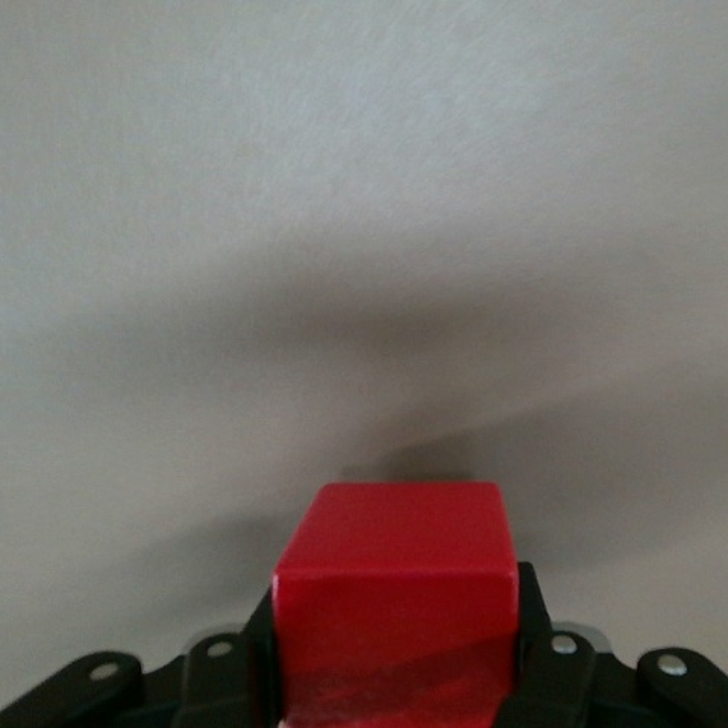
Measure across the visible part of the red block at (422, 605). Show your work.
True size ≈ 4.7 cm
Edges: (273, 605), (517, 605)
Size in pixels = 517 - 273 = 244 px
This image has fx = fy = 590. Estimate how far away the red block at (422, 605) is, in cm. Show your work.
Depth = focal length · true size / size in pixels = 590 · 4.7 / 244 = 11.4 cm
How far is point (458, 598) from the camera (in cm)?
11.3
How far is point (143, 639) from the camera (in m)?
0.181
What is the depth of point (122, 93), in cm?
14.2
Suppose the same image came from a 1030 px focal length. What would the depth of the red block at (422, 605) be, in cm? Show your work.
Depth = focal length · true size / size in pixels = 1030 · 4.7 / 244 = 19.8 cm
